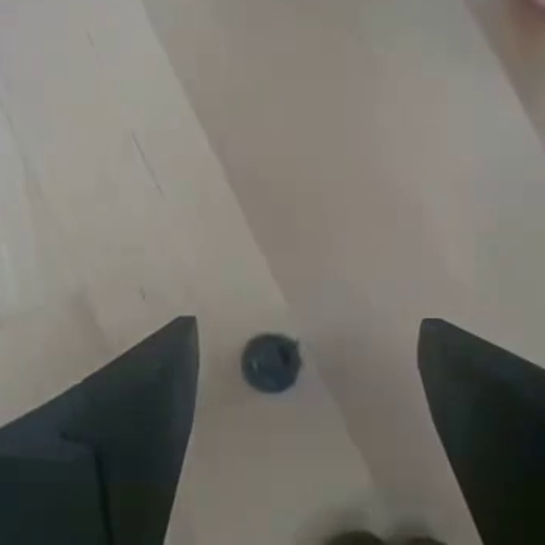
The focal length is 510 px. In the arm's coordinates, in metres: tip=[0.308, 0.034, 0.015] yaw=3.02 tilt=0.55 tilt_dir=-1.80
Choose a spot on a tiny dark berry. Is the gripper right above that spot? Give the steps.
Tiny dark berry: at (270, 361)
Spot straight below the gripper: (302, 351)
Error right in the image ≈ -0.009 m
Error up in the image ≈ -0.003 m
Image right, in the arm's axes = (cos(yaw), sin(yaw)) = (cos(3.02), sin(3.02)) = (-0.993, 0.121)
Image up, in the arm's axes = (-sin(yaw), cos(yaw)) = (-0.121, -0.993)
Move = error right · image right + error up · image up = -0.009 · (-0.993, 0.121) + (-0.003) · (-0.121, -0.993) = (0.009, 0.002) m
Target = tip + move = (0.308, 0.034) + (0.009, 0.002) = (0.317, 0.036) m
Length of the move = √(0.009² + 0.002²) = 0.009 m
Lined up (within 0.02 m)? 0.009 < 0.02, so yes
